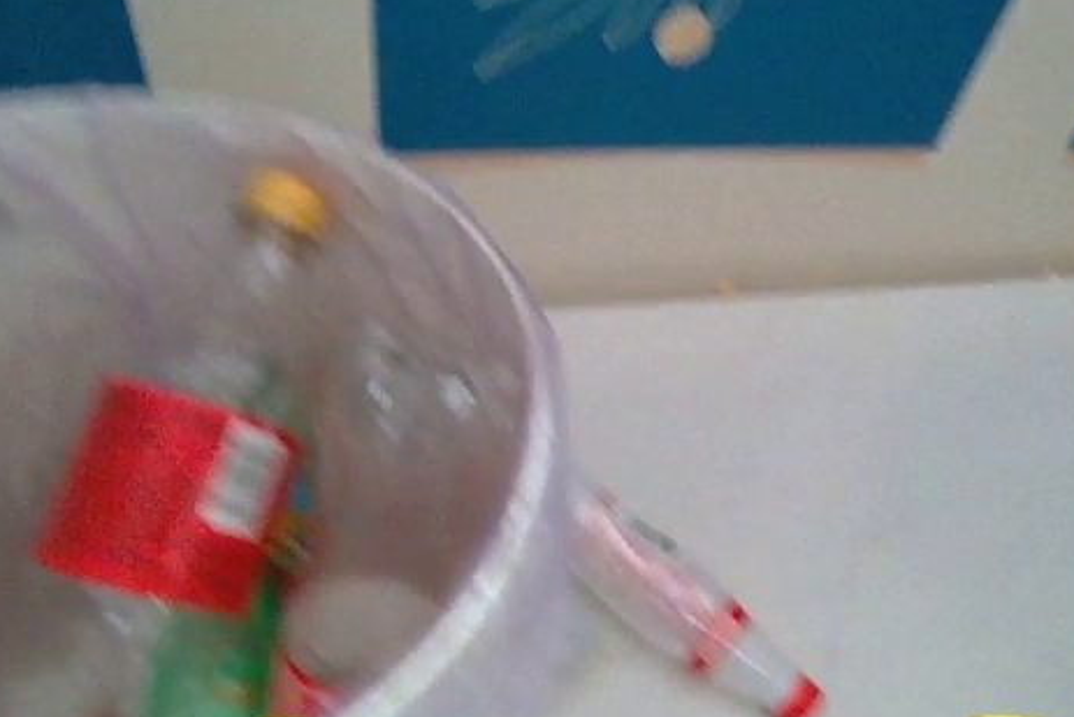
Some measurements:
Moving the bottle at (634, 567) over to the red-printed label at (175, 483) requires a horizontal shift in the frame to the left.
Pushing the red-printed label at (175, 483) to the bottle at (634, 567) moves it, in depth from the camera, farther
